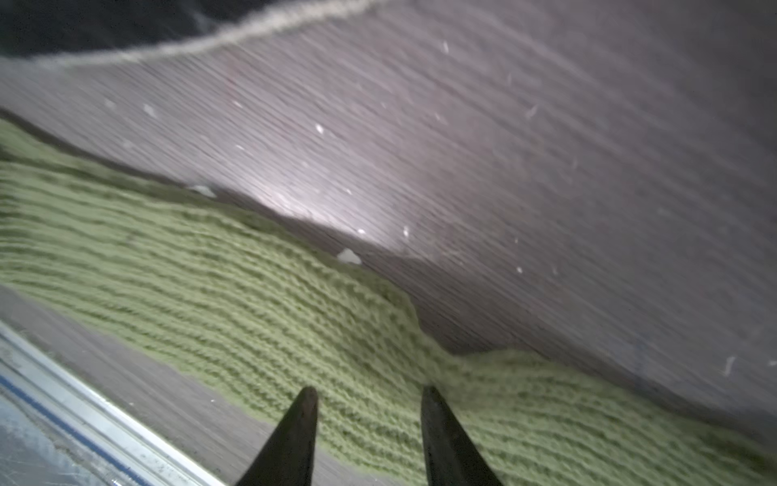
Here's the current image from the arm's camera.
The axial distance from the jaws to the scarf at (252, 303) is 35 millimetres.
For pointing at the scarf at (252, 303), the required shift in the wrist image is up.
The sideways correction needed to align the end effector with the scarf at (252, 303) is 58 millimetres left.
